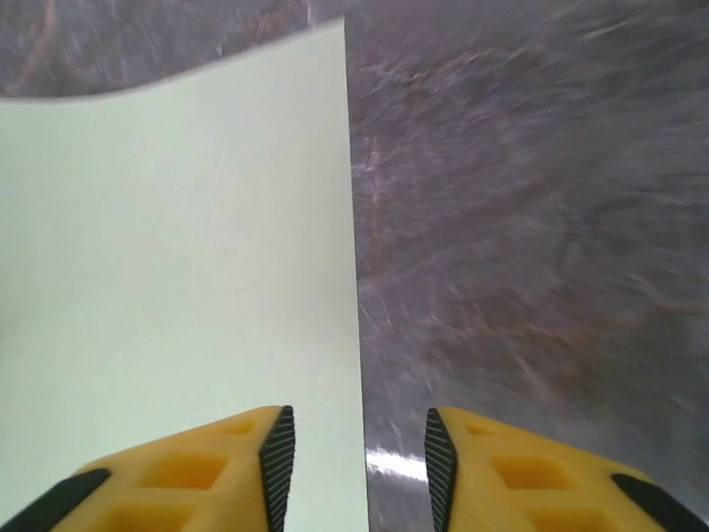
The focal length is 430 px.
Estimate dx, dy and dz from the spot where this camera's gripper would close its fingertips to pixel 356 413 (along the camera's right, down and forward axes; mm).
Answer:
(-1, 12, 41)

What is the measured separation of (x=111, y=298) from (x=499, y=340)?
0.17 metres

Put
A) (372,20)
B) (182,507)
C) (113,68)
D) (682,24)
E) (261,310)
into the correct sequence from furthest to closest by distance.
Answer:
(113,68)
(261,310)
(372,20)
(682,24)
(182,507)

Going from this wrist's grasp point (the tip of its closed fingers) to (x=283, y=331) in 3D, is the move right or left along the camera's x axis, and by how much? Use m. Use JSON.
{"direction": "left", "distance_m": 0.026}

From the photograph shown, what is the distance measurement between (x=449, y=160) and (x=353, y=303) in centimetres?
5.0

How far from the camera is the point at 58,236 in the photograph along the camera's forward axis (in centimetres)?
21.8

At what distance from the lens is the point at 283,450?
92mm

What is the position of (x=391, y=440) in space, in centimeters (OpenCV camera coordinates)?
(1.0, 5.3, 12.9)

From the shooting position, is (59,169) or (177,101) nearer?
(177,101)

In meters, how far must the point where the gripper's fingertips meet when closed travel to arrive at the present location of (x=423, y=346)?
0.04

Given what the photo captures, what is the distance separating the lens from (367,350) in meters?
0.13

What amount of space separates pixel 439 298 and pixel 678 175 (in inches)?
2.38

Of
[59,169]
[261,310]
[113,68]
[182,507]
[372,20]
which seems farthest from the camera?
[59,169]

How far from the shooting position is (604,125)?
96 millimetres

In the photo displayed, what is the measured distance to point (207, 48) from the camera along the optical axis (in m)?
0.16

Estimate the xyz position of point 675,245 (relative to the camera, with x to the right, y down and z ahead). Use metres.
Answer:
(0.067, -0.004, 0.091)

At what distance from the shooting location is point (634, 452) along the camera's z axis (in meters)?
0.10

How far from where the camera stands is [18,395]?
0.26m

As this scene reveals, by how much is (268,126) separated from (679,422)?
138mm

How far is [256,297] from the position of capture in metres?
0.15

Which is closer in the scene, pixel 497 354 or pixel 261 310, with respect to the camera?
pixel 497 354

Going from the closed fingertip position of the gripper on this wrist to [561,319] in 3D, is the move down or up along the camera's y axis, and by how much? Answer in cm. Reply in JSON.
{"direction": "up", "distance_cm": 2.1}

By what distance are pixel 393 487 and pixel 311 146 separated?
0.11 metres

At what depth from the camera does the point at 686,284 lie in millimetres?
91

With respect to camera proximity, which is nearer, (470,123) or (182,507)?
(182,507)

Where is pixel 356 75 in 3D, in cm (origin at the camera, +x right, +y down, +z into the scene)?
(-0.1, -5.5, 12.7)
